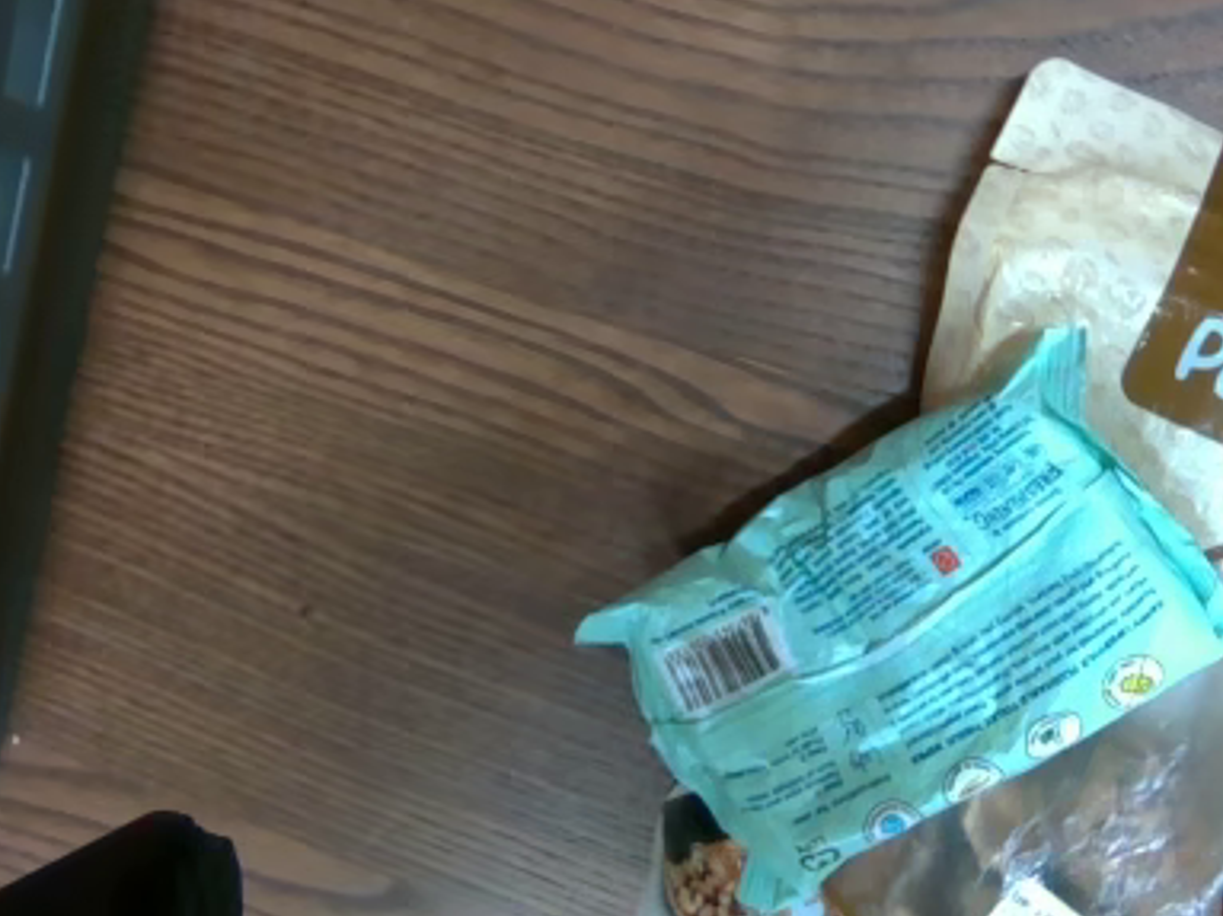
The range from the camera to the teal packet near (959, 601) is 8 inches.
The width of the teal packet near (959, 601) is 3 inches.
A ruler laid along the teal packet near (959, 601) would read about 4 inches.
